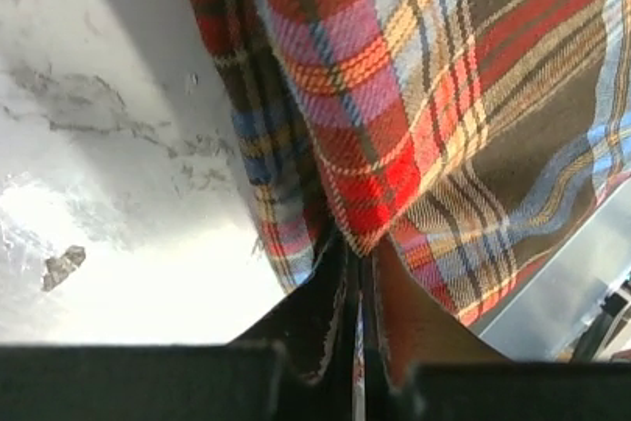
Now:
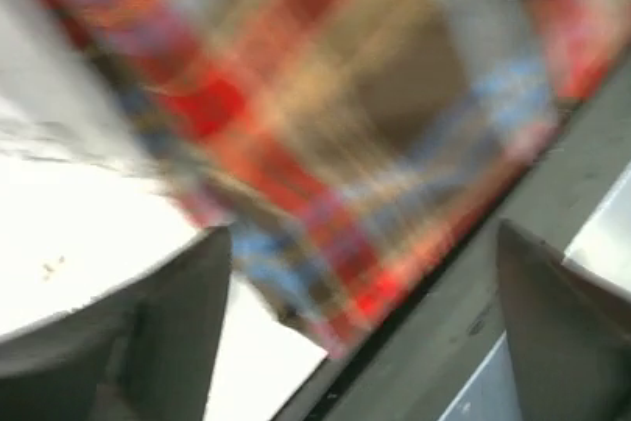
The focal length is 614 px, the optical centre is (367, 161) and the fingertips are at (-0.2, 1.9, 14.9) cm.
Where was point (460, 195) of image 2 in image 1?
[536, 243]
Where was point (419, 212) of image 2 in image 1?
[497, 258]
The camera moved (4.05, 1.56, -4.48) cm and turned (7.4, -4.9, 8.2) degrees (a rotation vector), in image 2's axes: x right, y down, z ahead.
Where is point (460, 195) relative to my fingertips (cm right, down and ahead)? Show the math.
Same point in image 1: (536, 243)
Lens distortion: small
Corrected for the turn = (536, 243) rotated by (-7.4, 4.9, -8.2) degrees = (615, 298)
Parallax in x = 615 - 460 = 155 px
Pixels from centre = 615 - 367 = 248 px
Depth = (focal length * move right - pixels from centre * move ahead) / parallax = (614 * 4.05 - 248 * (-4.48)) / 155 = (2486.7 - (-1111.04)) / 155 = 3597.74 / 155 = 23.2 cm
Right of the camera = (x - centre x) * depth / focal length = (460 - 367) * 23.2 / 614 = 3.5 cm
Down from the camera = (y - centre y) * depth / focal length = (195 - 161) * 23.2 / 614 = 1.3 cm
From the fingertips = (right, down, depth) - fingertips = (3.5, 1.3, 23.2) - (-0.2, 1.9, 14.9) = (3.7, -0.6, 8.3) cm
Is that point where the fingertips would close? no
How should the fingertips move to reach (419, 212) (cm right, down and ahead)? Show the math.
Same point in image 1: (497, 258)
Lens distortion: small
Corrected for the turn = (497, 258) rotated by (-7.4, 4.9, -8.2) degrees = (577, 320)
Parallax in x = 577 - 419 = 158 px
Pixels from centre = 577 - 367 = 210 px
Depth = (focal length * move right - pixels from centre * move ahead) / parallax = (614 * 4.05 - 210 * (-4.48)) / 158 = (2486.7 - (-940.8)) / 158 = 3427.5 / 158 = 21.7 cm
Right of the camera = (x - centre x) * depth / focal length = (419 - 367) * 21.7 / 614 = 1.8 cm
Down from the camera = (y - centre y) * depth / focal length = (212 - 161) * 21.7 / 614 = 1.8 cm
From the fingertips = (right, down, depth) - fingertips = (1.8, 1.8, 21.7) - (-0.2, 1.9, 14.9) = (2.0, -0.1, 6.8) cm
Is that point where the fingertips would close? no
